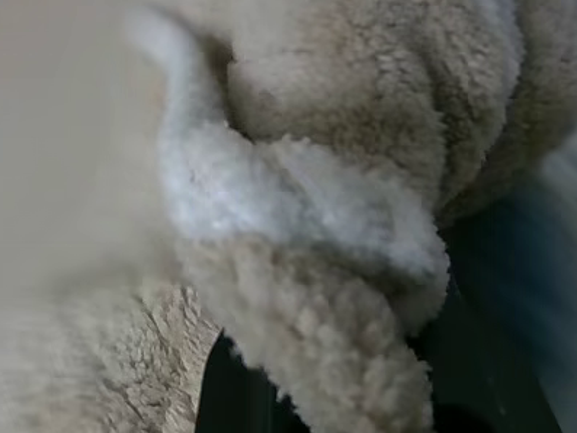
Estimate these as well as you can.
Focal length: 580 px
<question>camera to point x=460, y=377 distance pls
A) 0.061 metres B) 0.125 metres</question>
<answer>A</answer>
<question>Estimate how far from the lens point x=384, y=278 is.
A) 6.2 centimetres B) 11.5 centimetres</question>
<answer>A</answer>
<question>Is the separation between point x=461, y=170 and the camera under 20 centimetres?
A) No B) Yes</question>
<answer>B</answer>
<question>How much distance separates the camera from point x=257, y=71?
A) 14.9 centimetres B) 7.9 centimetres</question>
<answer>B</answer>
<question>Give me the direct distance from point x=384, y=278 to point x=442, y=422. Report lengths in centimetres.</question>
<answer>1.5 centimetres</answer>
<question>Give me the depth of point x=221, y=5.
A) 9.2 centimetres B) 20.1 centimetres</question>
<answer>A</answer>
